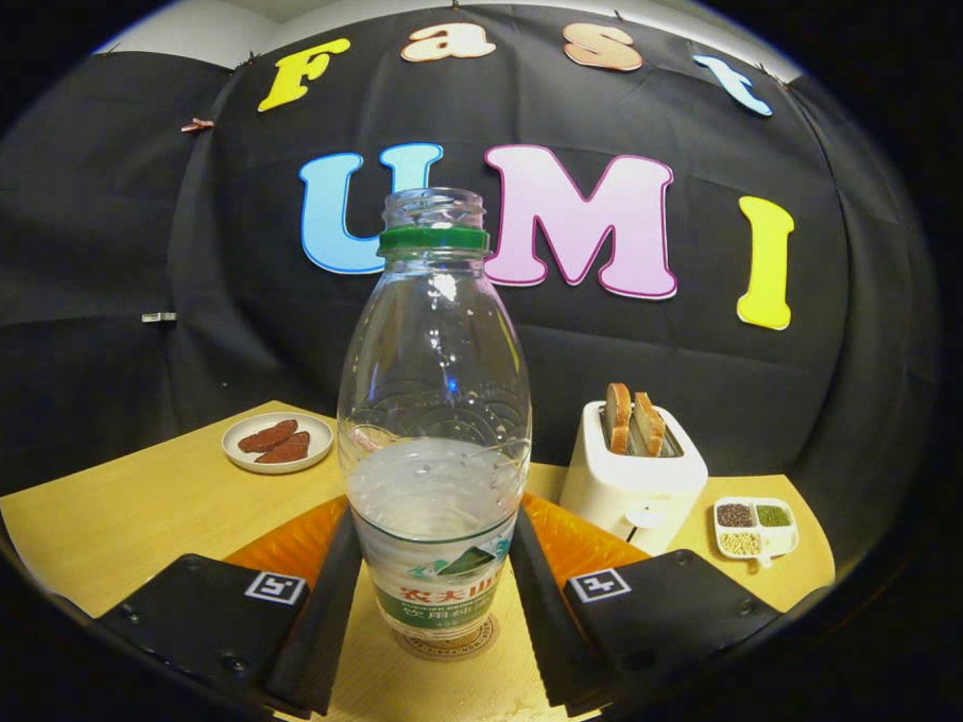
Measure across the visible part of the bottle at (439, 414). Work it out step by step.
Real span ≈ 5.8 cm
Edge pixels: (338, 414), (531, 414)
Span in pixels = 531 - 338 = 193 px
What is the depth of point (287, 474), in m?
0.454
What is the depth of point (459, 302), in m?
0.094
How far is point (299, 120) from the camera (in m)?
0.630
